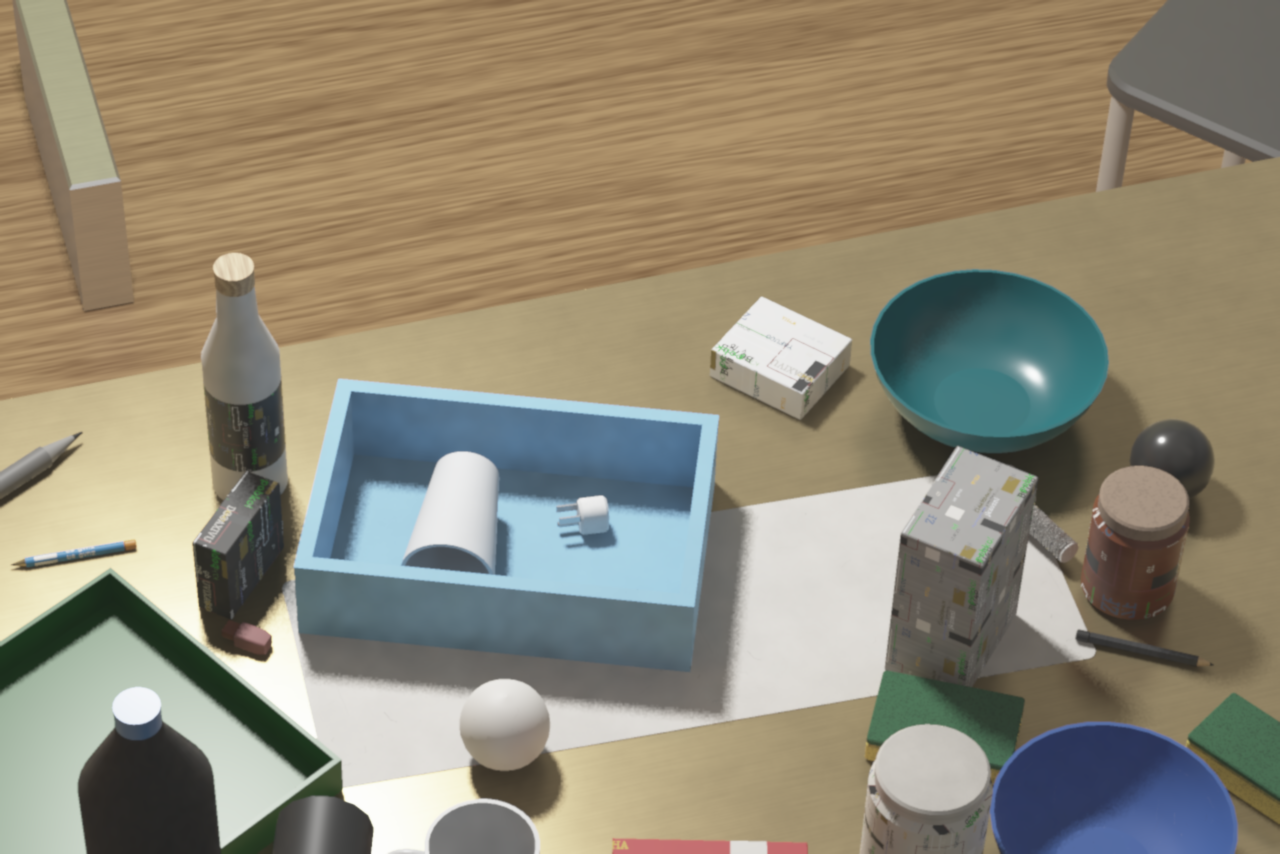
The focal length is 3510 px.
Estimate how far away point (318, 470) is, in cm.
268.7
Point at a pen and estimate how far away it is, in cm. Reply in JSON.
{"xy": [77, 553], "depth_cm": 271.3}
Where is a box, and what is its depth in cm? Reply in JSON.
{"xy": [960, 569], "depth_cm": 254.4}
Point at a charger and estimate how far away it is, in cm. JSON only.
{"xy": [587, 515], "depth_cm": 272.6}
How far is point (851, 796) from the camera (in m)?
2.576
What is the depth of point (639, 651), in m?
2.643
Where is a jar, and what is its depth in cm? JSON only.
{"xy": [927, 794], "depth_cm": 240.3}
